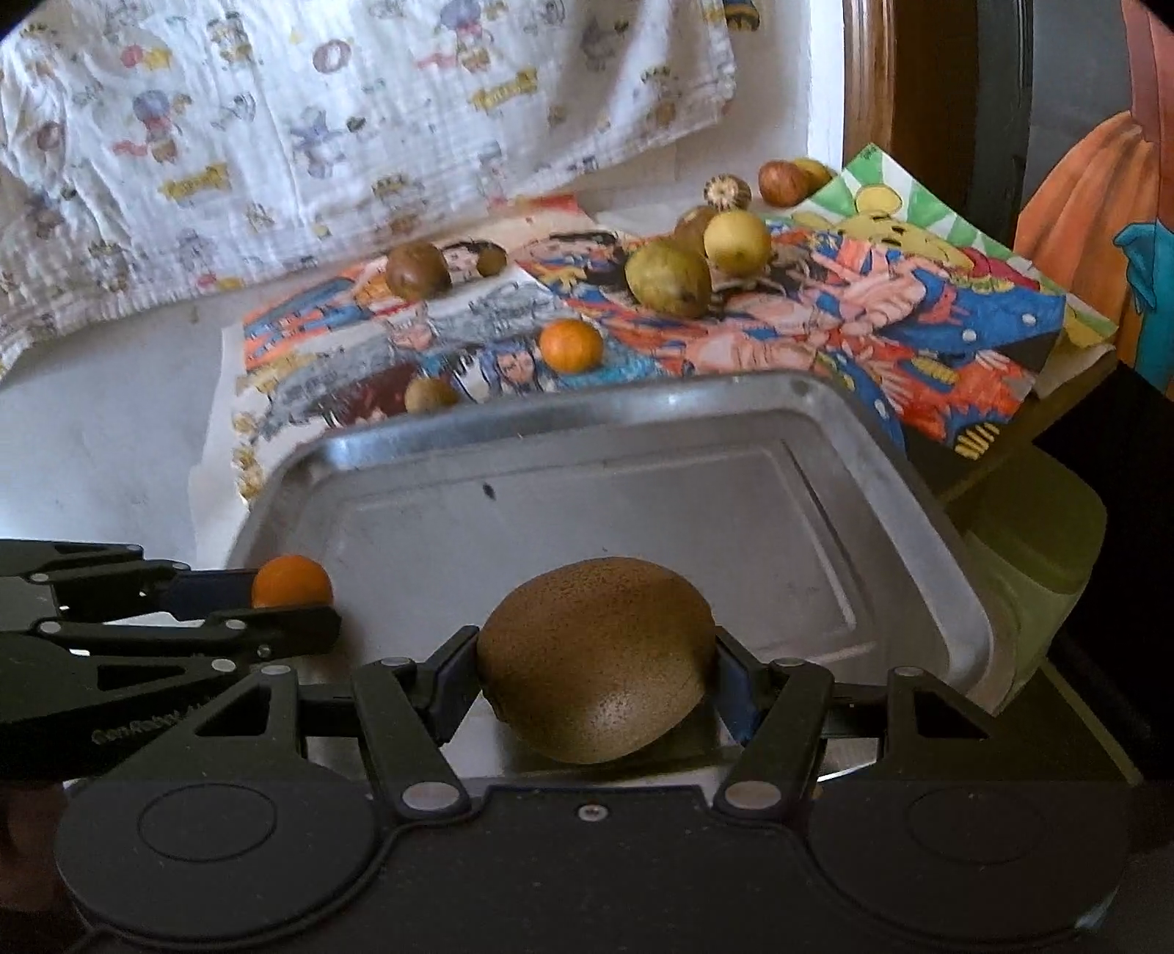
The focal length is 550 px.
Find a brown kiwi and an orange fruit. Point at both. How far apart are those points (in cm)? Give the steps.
Brown kiwi: pixel (596, 654), depth ≈ 11.2 cm
Orange fruit: pixel (287, 581), depth ≈ 17.9 cm
Offset in the image plane ≈ 11.3 cm
Depth offset = 17.9 - 11.2 = 6.7 cm
Total distance = sqrt(offset in the image plane^2 + depth offset^2) = sqrt(11.3^2 + 6.7^2) = 13.1 cm
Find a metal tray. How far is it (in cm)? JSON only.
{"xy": [760, 485], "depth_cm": 23.0}
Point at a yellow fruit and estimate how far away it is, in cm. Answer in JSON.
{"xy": [735, 236], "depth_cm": 38.2}
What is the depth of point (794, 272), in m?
0.408
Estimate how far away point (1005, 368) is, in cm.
26.7
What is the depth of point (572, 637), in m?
0.114
